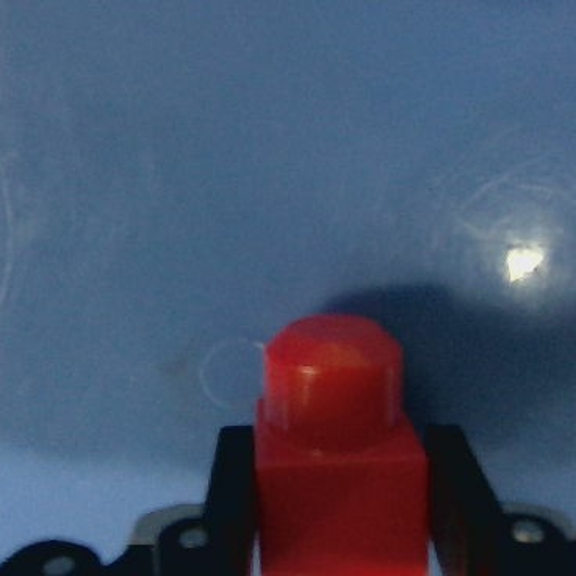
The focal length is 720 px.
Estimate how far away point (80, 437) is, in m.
0.159
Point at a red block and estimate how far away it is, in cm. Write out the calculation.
Position in the image: (342, 462)
Edges: (257, 445), (420, 445)
Size in the image = 420 - 257 = 163 px
Real size ≈ 3.1 cm
Depth = focal length · real size / size in the image = 720 · 3.1 / 163 = 13.7 cm
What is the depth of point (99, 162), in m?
0.151
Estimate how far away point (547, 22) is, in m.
0.150
